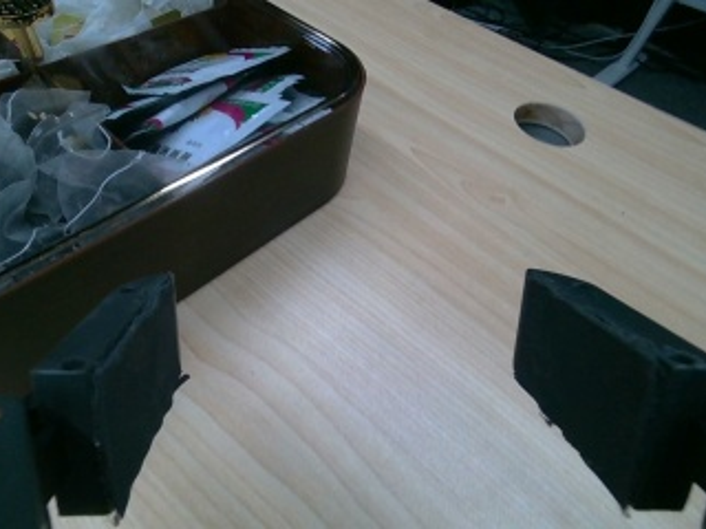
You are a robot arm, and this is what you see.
Q: Am I right that the spot at pixel x=682, y=104 is closer to the camera than the spot at pixel x=512, y=386, or not? Write 1 for yes and 0 for no.
A: 0
Q: Compare the depth of the spot at pixel x=515, y=481 and the spot at pixel x=512, y=162; which is closer to the camera?
A: the spot at pixel x=515, y=481
Q: From where this photo was taken, how far away is the spot at pixel x=345, y=353?
A: 216mm
Q: How far off is the spot at pixel x=305, y=395 from whoever took this picture?
A: 201mm
Q: camera to the spot at pixel x=177, y=278 distance pls
A: 203mm
Q: How far would I have to move to get from the spot at pixel x=177, y=278 to the spot at pixel x=512, y=386 in a straight line?
A: 156mm
